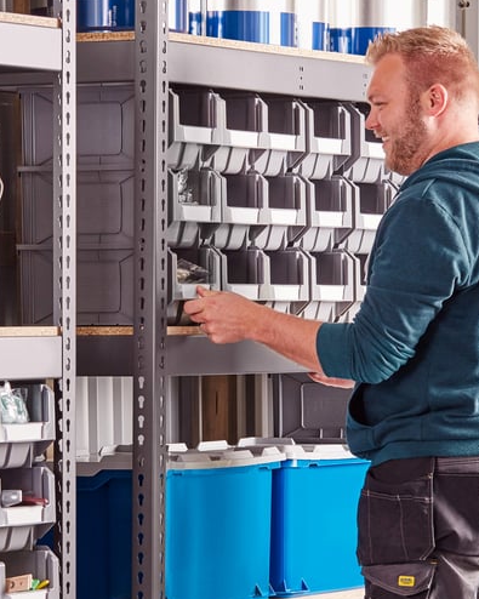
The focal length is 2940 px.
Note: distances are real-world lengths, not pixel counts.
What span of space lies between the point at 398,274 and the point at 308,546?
1523mm

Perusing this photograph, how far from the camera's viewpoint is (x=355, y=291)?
348 inches

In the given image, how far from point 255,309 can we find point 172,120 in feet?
1.94

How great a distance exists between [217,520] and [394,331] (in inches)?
44.1

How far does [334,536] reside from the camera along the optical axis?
8.67 metres

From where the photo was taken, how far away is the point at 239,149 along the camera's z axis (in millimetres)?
8252

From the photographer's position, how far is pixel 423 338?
7.43 metres

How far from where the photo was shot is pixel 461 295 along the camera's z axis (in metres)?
7.41

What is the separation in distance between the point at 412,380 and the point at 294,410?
82.8 inches

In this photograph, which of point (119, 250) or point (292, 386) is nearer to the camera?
point (119, 250)

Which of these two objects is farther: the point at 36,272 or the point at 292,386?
the point at 292,386

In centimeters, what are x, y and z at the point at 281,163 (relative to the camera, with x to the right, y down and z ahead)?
(12, -39, 854)

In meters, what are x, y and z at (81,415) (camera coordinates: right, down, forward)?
(-0.50, 0.36, 9.28)

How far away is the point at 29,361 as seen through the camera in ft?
22.9

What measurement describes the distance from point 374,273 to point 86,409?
7.06 ft

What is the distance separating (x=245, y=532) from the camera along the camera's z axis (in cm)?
821

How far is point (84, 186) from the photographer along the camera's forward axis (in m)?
7.85

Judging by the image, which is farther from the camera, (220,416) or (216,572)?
(220,416)

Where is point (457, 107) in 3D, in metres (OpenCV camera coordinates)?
(0.57, -0.50, 7.72)

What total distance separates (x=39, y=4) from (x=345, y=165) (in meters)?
1.06

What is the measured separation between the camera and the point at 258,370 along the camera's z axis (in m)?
8.27
